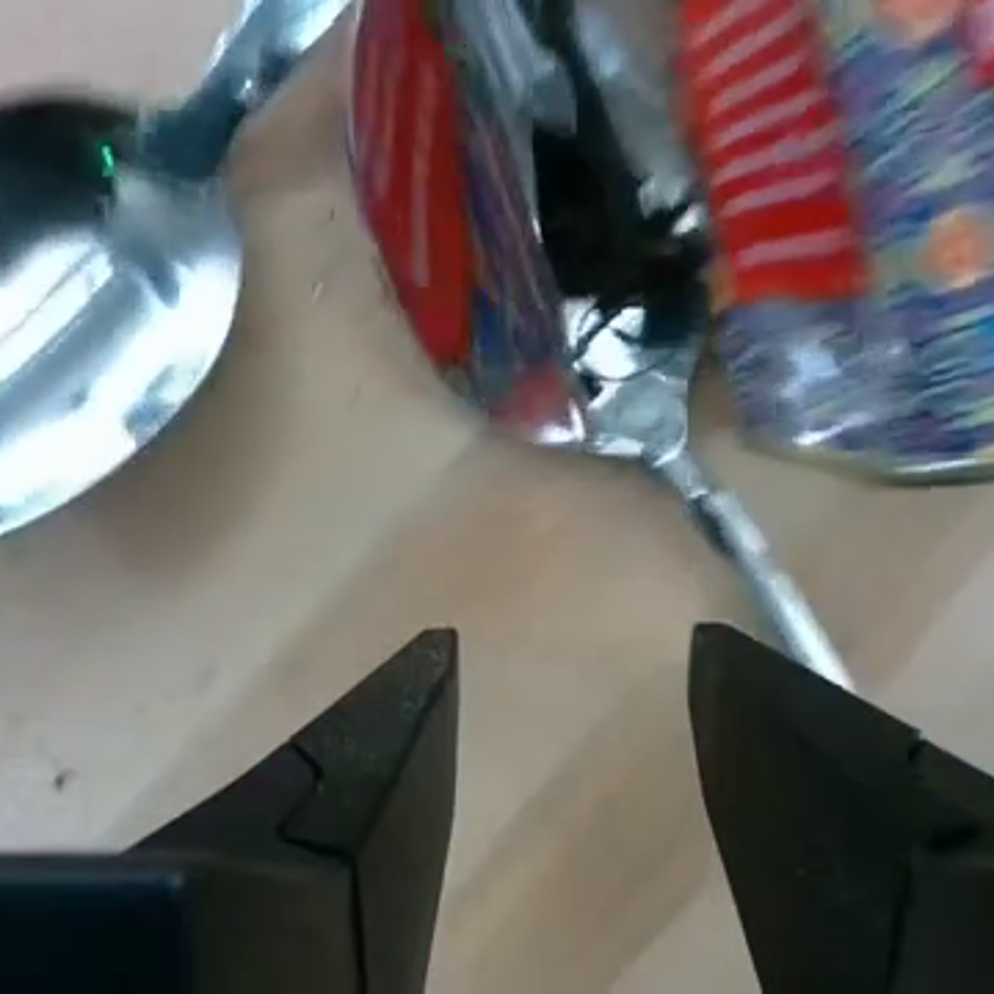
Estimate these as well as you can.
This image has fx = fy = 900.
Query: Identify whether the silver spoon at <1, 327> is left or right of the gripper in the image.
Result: left
